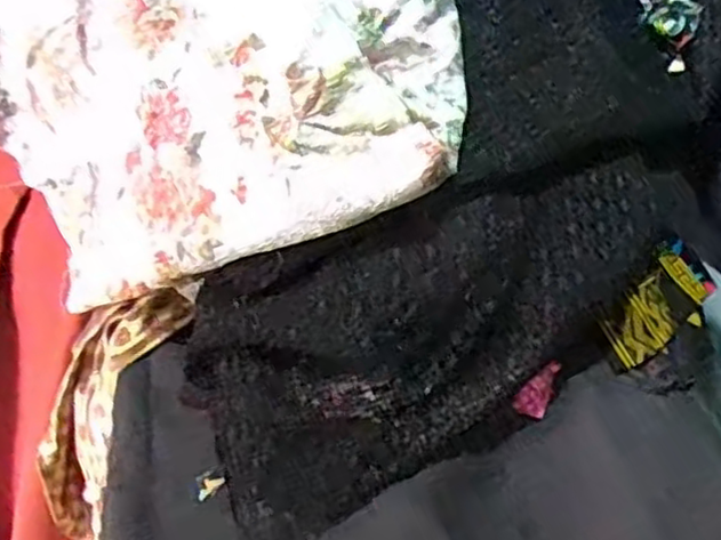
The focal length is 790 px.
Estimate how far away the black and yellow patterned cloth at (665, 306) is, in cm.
71.6
